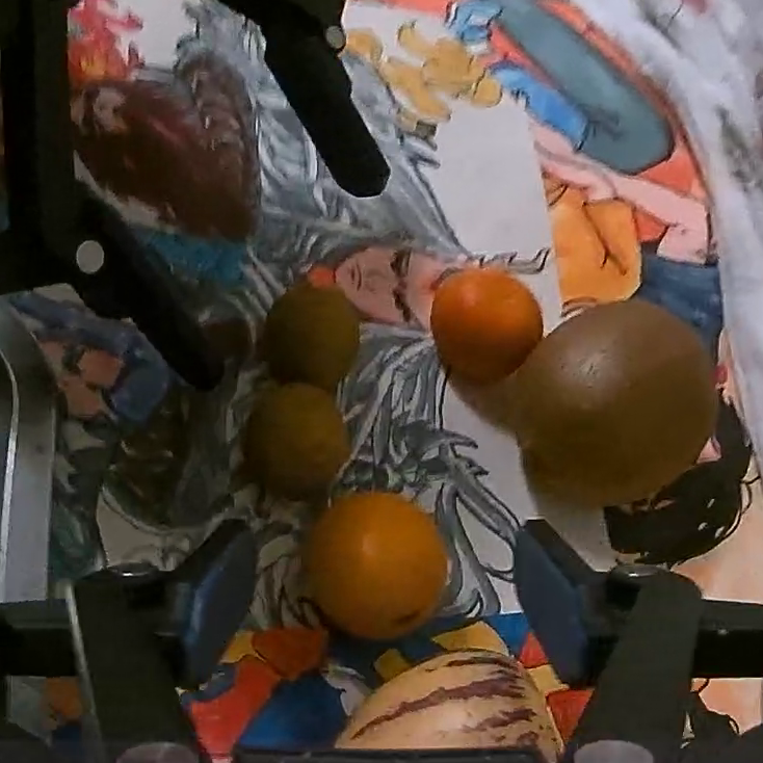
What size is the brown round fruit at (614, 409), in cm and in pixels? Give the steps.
Physical size ≈ 5.7 cm
Edge pixels: (599, 306), (629, 502)
Apparent size = √((629 − 599)² + (502 − 306)²) = 198 px
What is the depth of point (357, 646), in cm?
18.2
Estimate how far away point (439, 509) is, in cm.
21.3
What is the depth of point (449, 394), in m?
0.235
